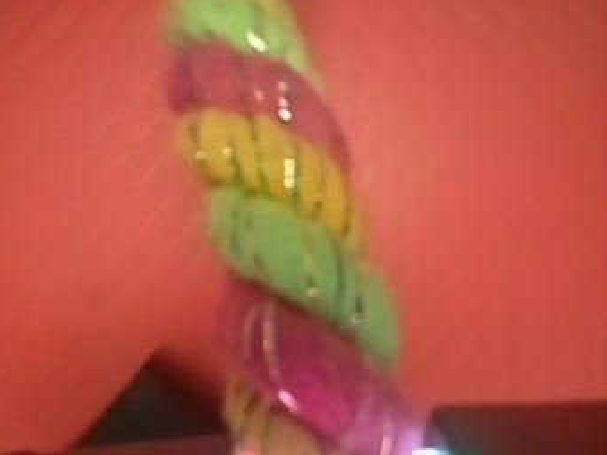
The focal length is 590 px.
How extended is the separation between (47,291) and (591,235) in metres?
0.14

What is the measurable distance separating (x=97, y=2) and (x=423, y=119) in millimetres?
86

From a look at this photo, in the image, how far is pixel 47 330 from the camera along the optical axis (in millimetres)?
147

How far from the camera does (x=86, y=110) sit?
0.488ft

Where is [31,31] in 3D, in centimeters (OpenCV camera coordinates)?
(-6.6, -4.8, 14.8)

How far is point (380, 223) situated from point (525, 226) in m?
0.04

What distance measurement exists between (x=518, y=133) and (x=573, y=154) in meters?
0.02

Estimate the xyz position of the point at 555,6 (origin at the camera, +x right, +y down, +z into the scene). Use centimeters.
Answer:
(6.8, -6.0, 15.9)

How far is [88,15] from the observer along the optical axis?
14.9cm

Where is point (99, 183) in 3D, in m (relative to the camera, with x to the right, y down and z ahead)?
(-0.050, -0.011, 0.149)

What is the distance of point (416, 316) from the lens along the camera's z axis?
0.508ft

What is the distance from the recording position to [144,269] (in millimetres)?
149

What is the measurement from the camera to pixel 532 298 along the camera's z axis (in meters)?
0.16

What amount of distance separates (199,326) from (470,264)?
0.07m

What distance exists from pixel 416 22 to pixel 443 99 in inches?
0.83

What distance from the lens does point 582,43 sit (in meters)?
0.16

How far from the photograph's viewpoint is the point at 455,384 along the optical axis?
15.6 centimetres

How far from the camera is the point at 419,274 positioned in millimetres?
155
